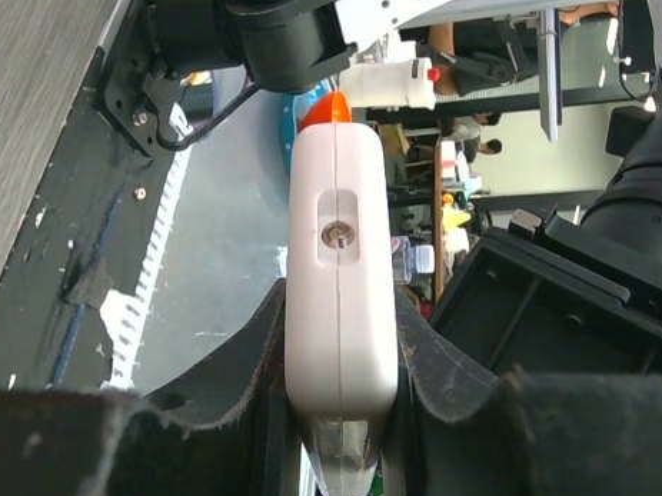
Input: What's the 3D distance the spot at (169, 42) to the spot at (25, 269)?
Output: About 20 cm.
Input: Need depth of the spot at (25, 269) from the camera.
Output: About 32 cm.
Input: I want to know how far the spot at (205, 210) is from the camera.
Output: About 52 cm.
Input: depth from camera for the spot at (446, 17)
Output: About 73 cm.
